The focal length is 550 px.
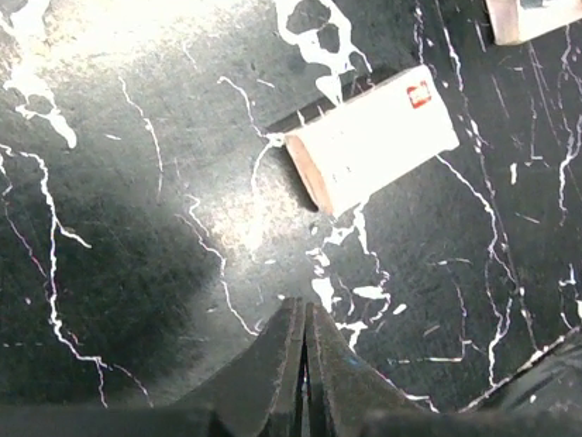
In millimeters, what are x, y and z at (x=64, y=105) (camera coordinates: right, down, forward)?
(-68, -34, 171)

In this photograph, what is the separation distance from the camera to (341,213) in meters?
0.21

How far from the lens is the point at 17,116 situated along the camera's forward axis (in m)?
0.17

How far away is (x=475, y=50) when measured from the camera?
0.22 m

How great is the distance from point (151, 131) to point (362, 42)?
0.08 metres

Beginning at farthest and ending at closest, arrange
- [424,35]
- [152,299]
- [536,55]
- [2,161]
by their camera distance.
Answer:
[536,55], [424,35], [152,299], [2,161]

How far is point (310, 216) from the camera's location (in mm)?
205

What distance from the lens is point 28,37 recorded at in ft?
0.54

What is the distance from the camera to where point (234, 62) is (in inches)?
7.38

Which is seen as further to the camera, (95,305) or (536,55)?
(536,55)

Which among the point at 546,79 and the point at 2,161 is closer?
the point at 2,161

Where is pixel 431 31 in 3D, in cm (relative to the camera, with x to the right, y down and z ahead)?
(5.4, -7.1, 21.3)

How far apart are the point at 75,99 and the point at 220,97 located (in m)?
0.04

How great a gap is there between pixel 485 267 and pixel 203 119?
0.448 feet

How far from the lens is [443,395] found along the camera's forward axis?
240 mm

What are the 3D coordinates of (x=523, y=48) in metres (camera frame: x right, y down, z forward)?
(0.097, -0.071, 0.229)

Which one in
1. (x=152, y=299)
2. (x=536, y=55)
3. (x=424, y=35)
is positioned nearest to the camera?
(x=152, y=299)

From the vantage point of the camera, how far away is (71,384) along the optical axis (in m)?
0.18

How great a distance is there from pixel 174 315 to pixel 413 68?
4.73 inches

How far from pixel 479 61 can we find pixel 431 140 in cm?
5.1

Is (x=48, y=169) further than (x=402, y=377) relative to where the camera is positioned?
No

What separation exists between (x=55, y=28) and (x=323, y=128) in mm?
86

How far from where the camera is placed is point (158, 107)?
18.0 cm
